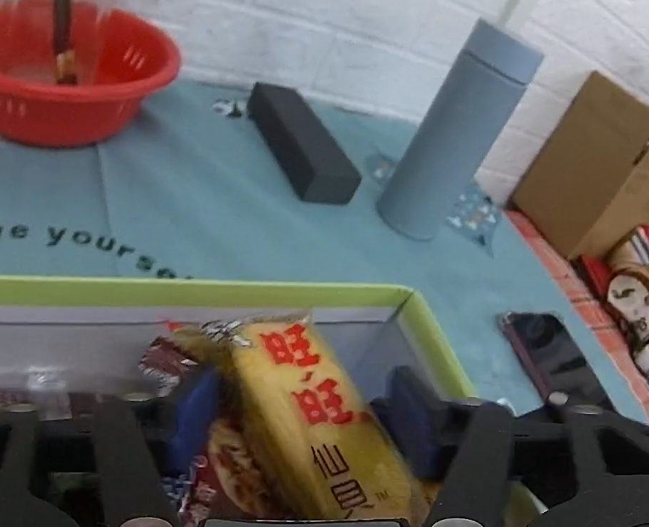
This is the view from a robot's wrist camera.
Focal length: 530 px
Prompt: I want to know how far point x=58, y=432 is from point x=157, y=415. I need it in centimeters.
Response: 2.2 centimeters

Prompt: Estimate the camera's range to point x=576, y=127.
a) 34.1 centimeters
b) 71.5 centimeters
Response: b

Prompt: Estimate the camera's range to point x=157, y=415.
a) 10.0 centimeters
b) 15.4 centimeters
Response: a

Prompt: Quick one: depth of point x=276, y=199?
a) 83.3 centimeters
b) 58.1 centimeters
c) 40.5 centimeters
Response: c

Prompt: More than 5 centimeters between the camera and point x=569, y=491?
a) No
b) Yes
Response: b

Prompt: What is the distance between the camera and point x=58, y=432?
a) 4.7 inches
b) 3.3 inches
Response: b

